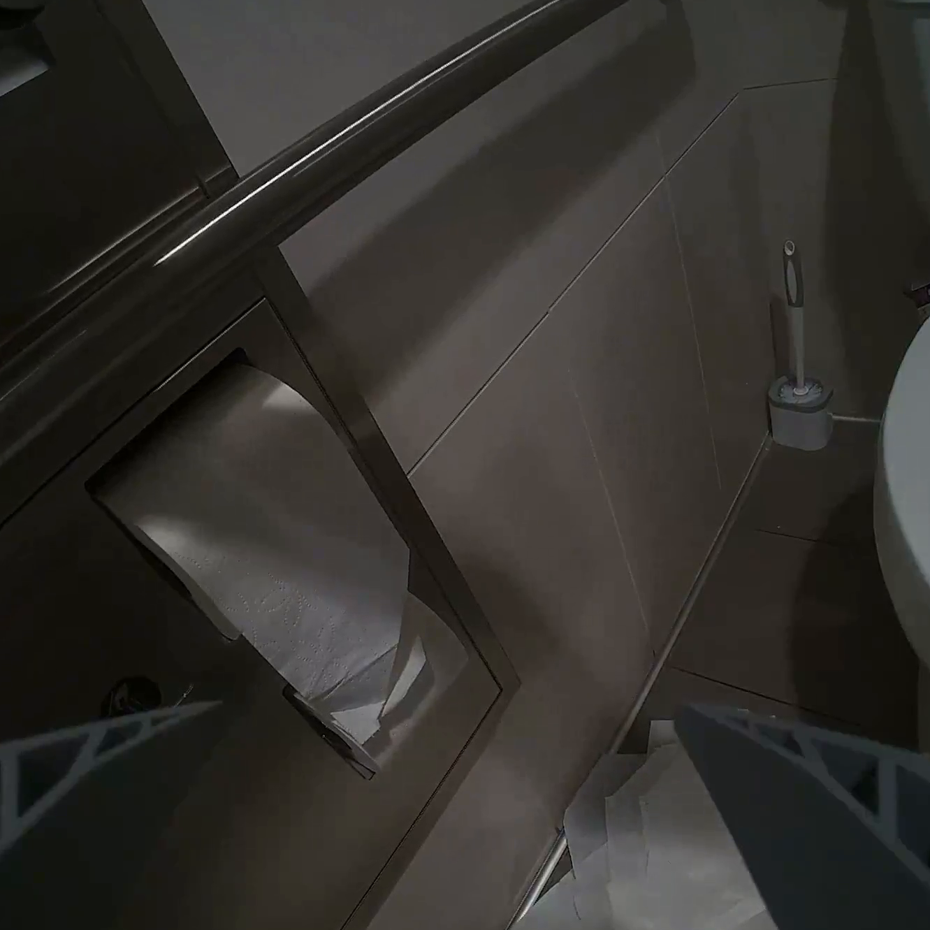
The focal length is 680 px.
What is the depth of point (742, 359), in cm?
108.7
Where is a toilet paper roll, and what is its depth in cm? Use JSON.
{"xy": [268, 567], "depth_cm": 38.8}
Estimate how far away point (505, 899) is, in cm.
82.5
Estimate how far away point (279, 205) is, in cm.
33.9
